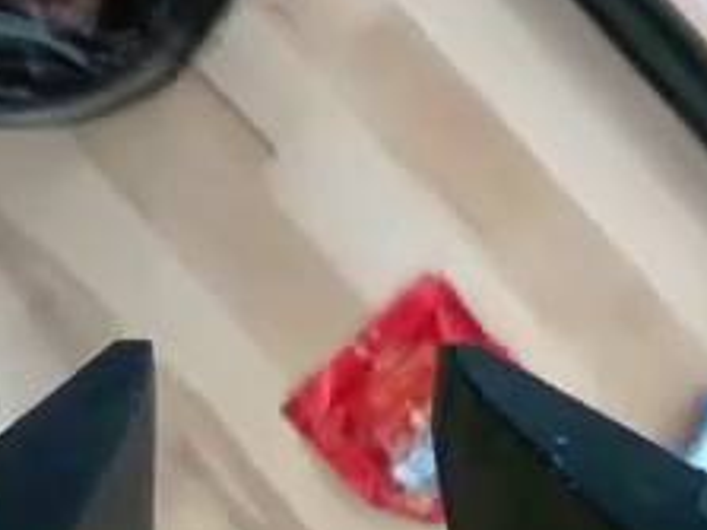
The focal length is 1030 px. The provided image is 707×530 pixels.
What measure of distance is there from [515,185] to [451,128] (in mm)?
33

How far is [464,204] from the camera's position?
411mm

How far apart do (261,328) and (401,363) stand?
55 millimetres

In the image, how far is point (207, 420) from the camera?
39.8 cm

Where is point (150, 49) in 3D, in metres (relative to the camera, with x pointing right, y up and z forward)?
(-0.057, 0.060, 0.280)

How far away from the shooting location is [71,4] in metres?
0.313

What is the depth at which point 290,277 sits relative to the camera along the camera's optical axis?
1.320 ft

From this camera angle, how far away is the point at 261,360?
0.401m

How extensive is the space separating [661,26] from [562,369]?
0.450 feet

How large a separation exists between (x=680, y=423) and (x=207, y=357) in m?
0.186

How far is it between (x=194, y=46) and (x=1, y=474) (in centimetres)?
24.0

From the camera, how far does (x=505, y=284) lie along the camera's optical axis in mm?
414

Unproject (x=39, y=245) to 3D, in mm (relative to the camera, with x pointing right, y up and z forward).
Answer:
(-122, 7, 389)

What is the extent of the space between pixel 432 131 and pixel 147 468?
12.86 inches

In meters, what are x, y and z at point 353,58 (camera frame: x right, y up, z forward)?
(-0.001, 0.081, 0.405)

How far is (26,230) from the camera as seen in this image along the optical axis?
388 millimetres

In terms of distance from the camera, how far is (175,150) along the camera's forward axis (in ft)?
1.300

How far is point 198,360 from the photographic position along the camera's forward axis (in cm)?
39.8
